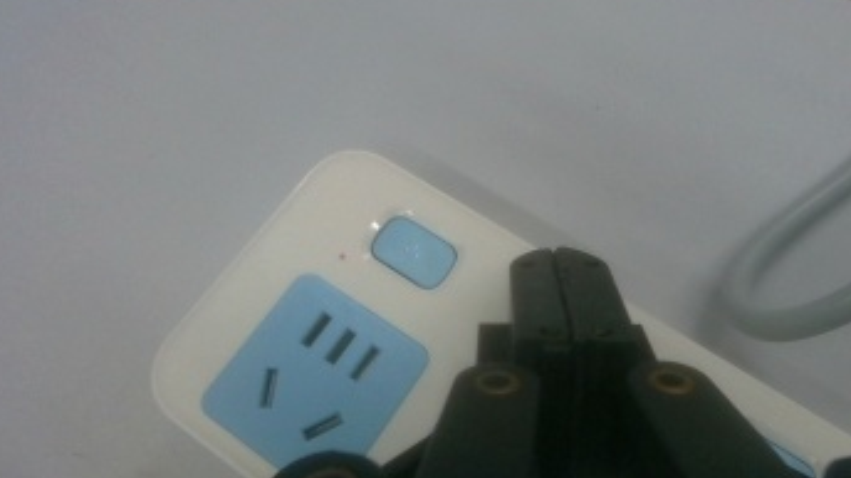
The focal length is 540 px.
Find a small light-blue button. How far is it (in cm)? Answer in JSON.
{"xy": [414, 251], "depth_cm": 11.8}
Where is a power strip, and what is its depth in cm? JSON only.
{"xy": [231, 320], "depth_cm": 11.2}
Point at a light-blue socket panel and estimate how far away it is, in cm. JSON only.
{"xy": [315, 372], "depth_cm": 10.8}
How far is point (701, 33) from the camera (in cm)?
17.6
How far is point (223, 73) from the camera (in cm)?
16.8
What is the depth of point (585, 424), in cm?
8.0
